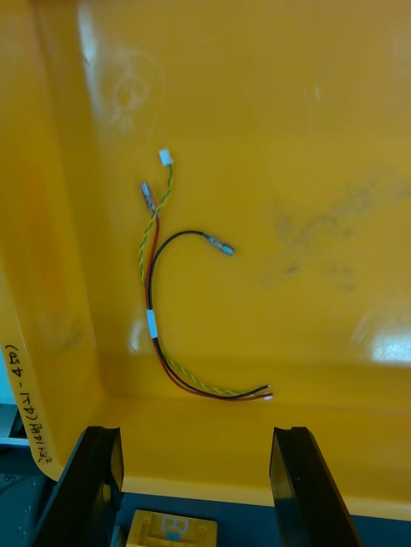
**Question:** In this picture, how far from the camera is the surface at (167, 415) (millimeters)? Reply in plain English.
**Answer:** The surface at (167, 415) is at a depth of 249 mm.

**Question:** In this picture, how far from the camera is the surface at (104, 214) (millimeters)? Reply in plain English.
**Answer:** The surface at (104, 214) is at a depth of 210 mm.

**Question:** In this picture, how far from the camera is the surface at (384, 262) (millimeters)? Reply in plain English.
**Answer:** The surface at (384, 262) is at a depth of 201 mm.

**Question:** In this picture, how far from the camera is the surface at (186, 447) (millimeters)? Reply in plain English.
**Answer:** The surface at (186, 447) is at a depth of 226 mm.

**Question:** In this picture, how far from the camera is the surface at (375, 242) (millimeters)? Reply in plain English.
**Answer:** The surface at (375, 242) is at a depth of 196 mm.

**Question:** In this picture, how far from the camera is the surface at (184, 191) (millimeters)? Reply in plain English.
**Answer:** The surface at (184, 191) is at a depth of 198 mm.

